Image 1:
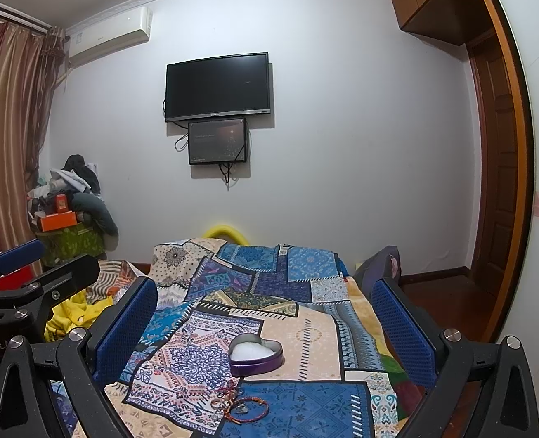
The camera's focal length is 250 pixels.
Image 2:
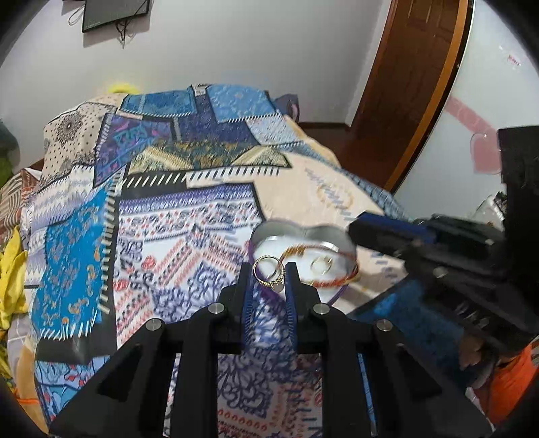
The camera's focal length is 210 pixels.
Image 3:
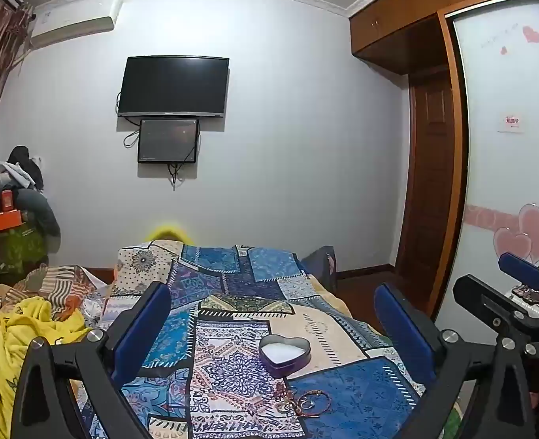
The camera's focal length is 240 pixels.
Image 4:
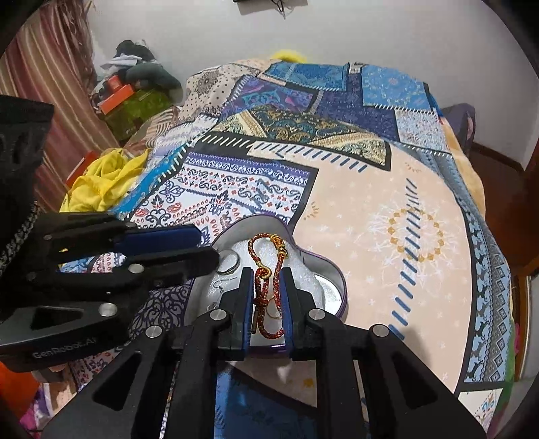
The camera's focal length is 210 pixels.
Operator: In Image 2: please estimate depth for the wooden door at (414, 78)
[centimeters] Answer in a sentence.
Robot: Looking through the camera, the wooden door at (414, 78) is about 109 centimetres away.
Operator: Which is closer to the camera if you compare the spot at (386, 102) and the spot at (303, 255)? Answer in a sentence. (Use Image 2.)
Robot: Comparing the spot at (386, 102) with the spot at (303, 255), the nearer to the camera is the spot at (303, 255).
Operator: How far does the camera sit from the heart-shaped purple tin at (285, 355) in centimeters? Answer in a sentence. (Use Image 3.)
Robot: The camera sees the heart-shaped purple tin at (285, 355) at a depth of 41 centimetres.
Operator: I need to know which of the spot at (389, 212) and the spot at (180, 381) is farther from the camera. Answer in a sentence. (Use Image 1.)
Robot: Comparing the spot at (389, 212) with the spot at (180, 381), the object at greater depth is the spot at (389, 212).
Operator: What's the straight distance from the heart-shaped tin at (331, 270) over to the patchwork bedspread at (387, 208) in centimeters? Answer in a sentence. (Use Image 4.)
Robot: The real-world distance between the heart-shaped tin at (331, 270) and the patchwork bedspread at (387, 208) is approximately 9 centimetres.
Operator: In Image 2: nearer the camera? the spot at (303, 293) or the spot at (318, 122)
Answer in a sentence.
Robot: Out of the spot at (303, 293) and the spot at (318, 122), closest to the camera is the spot at (303, 293).
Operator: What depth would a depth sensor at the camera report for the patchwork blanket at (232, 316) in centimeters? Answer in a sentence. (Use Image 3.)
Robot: Relative to the camera, the patchwork blanket at (232, 316) sits at a depth of 54 centimetres.
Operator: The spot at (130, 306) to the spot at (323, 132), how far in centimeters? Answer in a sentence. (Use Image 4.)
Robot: The vector from the spot at (130, 306) to the spot at (323, 132) has a length of 25 centimetres.
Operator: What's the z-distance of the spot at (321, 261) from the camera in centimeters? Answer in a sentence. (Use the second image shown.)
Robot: The spot at (321, 261) has a depth from the camera of 19 centimetres.
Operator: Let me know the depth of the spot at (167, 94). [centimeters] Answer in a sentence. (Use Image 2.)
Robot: From where the picture was taken, the spot at (167, 94) is about 57 centimetres away.
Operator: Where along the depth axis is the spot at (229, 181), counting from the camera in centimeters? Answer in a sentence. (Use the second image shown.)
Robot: From the lens, the spot at (229, 181) is about 25 centimetres away.
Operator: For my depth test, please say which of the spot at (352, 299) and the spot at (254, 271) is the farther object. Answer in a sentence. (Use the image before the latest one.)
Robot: Between the spot at (352, 299) and the spot at (254, 271), the greater distance from the camera belongs to the spot at (352, 299).
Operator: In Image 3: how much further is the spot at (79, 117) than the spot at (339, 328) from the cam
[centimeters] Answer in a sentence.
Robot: Seen from the camera, the spot at (79, 117) lies further off than the spot at (339, 328) by about 69 centimetres.
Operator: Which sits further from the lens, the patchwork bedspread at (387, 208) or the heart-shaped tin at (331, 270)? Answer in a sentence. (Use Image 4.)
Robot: Of the heart-shaped tin at (331, 270) and the patchwork bedspread at (387, 208), the more remote from the camera is the patchwork bedspread.
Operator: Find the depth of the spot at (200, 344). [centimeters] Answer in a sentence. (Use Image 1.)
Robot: The distance between the lens and the spot at (200, 344) is 47 centimetres.
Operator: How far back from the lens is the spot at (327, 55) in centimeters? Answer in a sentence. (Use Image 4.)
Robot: The scene depth at the spot at (327, 55) is 89 centimetres.
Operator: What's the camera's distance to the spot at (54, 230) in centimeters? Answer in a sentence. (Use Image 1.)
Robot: The distance between the lens and the spot at (54, 230) is 130 centimetres.
